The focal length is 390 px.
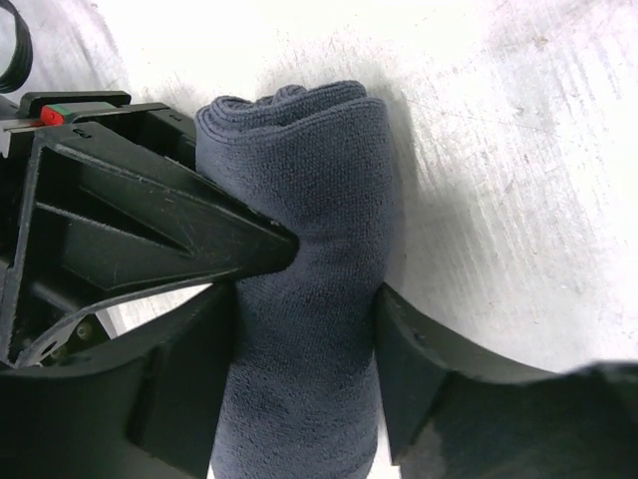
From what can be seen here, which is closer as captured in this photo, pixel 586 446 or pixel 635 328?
pixel 586 446

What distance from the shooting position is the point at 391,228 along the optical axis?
0.451 ft

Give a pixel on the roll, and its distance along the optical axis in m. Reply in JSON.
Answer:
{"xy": [309, 200], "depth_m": 0.120}

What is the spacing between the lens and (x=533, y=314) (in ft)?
0.46

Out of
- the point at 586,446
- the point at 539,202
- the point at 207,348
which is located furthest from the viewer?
the point at 539,202

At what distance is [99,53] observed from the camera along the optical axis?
7.47 inches

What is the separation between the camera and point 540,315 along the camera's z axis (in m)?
0.14

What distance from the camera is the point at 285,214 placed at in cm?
12.3

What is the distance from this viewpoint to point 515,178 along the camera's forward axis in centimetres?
13.3

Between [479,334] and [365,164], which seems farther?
[479,334]

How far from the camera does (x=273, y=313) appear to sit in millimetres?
129

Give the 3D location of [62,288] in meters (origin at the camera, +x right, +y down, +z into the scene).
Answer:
(-0.089, 0.016, 0.136)

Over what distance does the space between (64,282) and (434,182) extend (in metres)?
0.14

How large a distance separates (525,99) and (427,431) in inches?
4.29

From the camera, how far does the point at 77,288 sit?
0.450 feet

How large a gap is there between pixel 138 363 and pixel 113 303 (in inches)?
3.07

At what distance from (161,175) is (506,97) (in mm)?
114

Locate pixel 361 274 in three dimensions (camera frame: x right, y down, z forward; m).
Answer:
(0.015, 0.010, 0.129)
